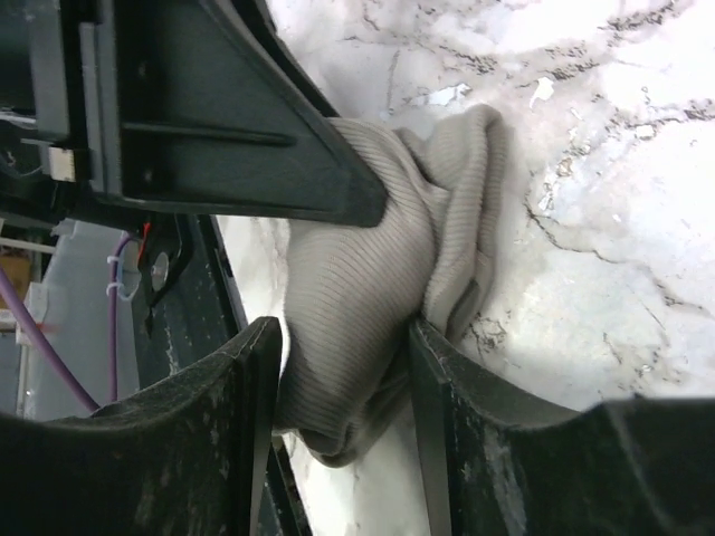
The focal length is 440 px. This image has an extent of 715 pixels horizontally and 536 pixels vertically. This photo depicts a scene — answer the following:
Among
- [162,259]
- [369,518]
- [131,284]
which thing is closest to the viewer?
[369,518]

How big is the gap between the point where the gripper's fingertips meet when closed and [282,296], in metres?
0.081

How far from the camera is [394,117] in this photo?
18.4 cm

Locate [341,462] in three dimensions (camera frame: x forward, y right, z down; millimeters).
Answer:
(160, -7, 70)

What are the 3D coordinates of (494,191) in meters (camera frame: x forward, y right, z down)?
(0.141, 0.043, -0.026)

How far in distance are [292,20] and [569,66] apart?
0.195 meters

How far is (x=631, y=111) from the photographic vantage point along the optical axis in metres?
0.117

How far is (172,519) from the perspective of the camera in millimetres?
71

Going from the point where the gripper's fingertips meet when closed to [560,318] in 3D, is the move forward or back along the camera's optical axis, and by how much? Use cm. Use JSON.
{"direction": "back", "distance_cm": 2.8}

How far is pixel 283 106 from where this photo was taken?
12.8cm

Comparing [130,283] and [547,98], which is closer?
[547,98]

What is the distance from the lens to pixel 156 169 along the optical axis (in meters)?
0.134

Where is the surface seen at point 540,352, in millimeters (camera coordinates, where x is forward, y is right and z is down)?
(124, 51, 23)

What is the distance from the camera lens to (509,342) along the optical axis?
0.131 m

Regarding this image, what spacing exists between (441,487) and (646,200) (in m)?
0.087

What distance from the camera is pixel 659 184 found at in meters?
0.109

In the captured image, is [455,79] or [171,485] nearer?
[171,485]

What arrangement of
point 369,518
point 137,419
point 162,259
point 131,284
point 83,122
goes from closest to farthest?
point 137,419 → point 83,122 → point 369,518 → point 162,259 → point 131,284

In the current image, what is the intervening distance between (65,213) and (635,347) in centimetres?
36.2

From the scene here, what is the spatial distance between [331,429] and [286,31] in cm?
24.3

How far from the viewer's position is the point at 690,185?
0.104 meters

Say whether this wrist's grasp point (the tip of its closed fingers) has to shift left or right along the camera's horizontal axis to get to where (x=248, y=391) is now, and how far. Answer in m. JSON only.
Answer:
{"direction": "left", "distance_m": 0.023}

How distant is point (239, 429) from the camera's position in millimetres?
103

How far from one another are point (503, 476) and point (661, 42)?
4.78 inches

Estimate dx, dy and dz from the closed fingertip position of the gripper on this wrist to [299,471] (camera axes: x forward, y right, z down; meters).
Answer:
(0.041, -0.021, 0.068)

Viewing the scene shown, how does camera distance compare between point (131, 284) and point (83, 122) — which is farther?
point (131, 284)
